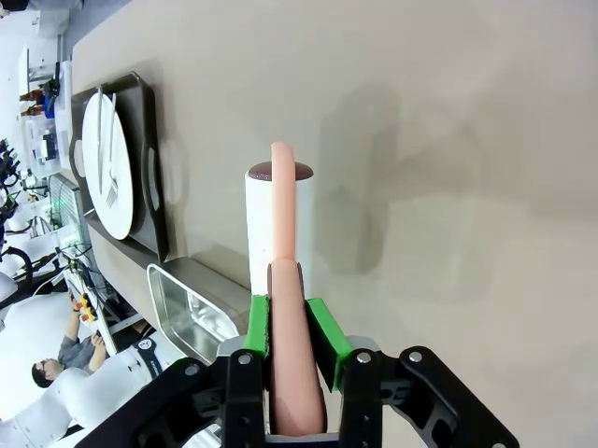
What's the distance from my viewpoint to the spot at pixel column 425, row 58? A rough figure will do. In camera coordinates, the spot at pixel column 425, row 58 has a depth of 7 inches.
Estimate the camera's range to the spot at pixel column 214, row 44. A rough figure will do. The camera sees the spot at pixel column 214, row 44 at a depth of 11 inches.
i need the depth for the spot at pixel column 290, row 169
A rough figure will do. From the viewpoint of this photo, the spot at pixel column 290, row 169 is 7 inches away.
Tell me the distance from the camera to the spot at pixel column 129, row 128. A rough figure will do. Seen from the camera, the spot at pixel column 129, row 128 lies at a depth of 17 inches.
